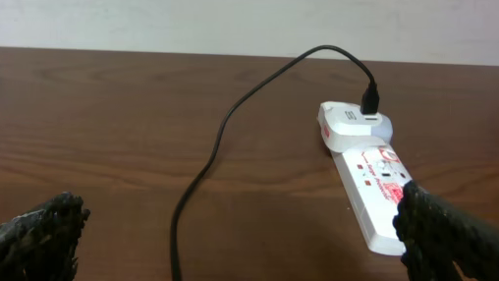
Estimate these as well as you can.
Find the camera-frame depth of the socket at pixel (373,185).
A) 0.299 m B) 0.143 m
A

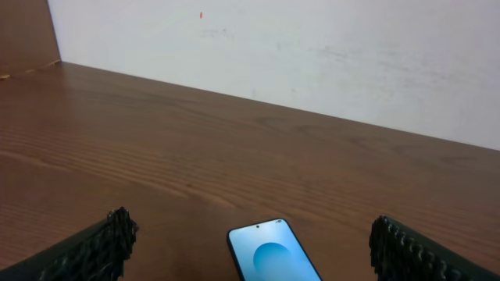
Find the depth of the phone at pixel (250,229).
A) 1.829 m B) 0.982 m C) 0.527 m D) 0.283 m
D

